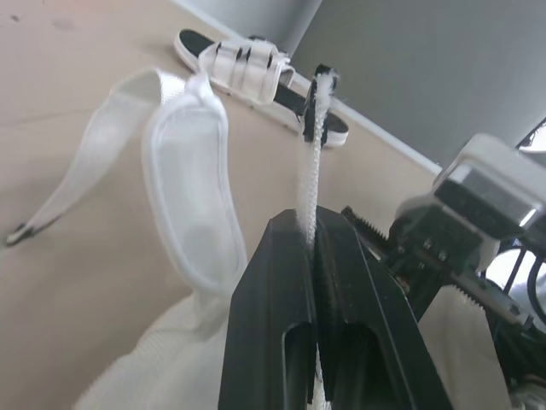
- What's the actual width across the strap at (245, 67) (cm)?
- ~9.7 centimetres.
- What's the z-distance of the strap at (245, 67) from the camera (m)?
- ~0.410 metres.
